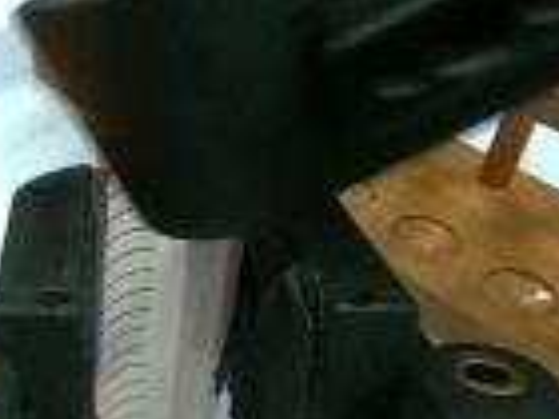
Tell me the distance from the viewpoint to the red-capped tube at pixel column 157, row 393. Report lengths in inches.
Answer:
3.6 in
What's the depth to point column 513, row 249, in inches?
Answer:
10.8 in
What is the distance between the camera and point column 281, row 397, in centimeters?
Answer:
8.2 cm
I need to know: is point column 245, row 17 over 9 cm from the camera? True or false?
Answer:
false
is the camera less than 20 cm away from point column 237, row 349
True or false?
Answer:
true
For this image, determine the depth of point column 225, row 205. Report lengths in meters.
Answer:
0.071 m
